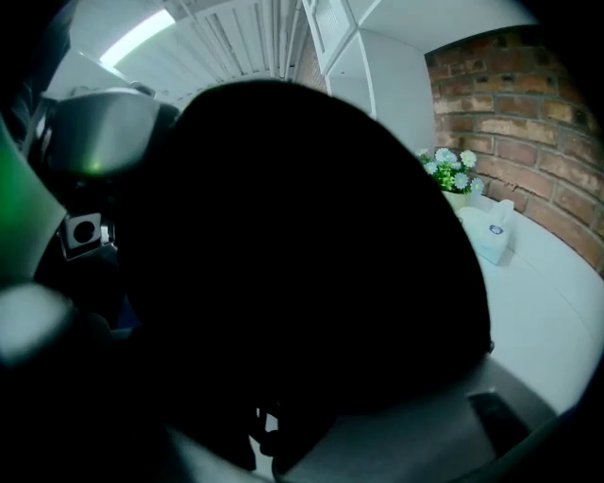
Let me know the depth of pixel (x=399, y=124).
26.0 cm
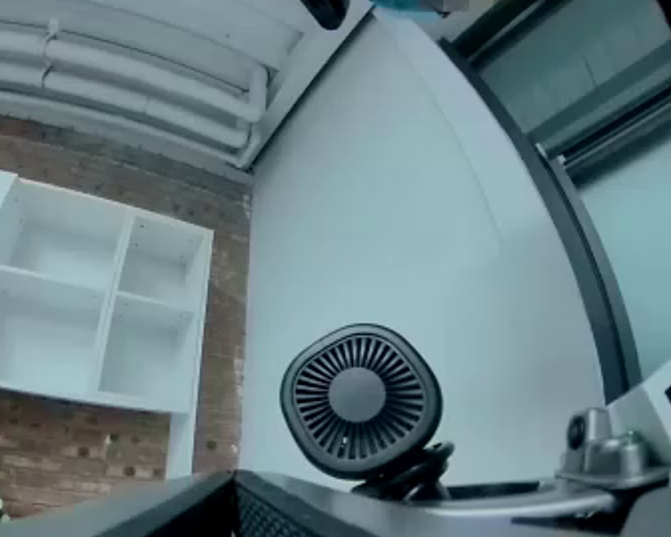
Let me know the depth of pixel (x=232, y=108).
125.7 cm
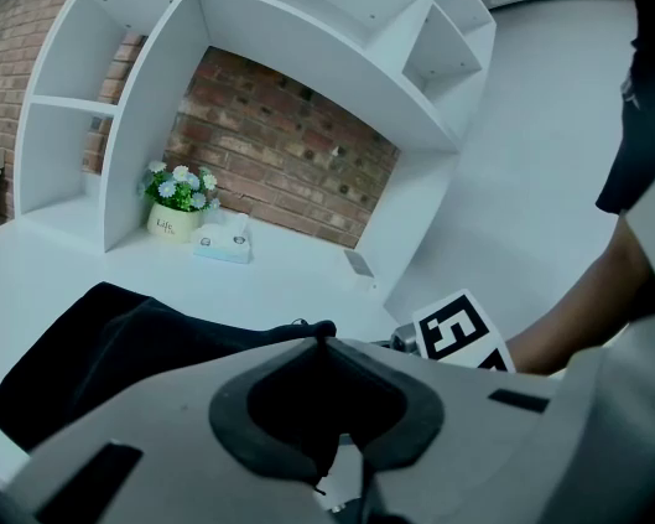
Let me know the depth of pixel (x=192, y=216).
37.9 cm
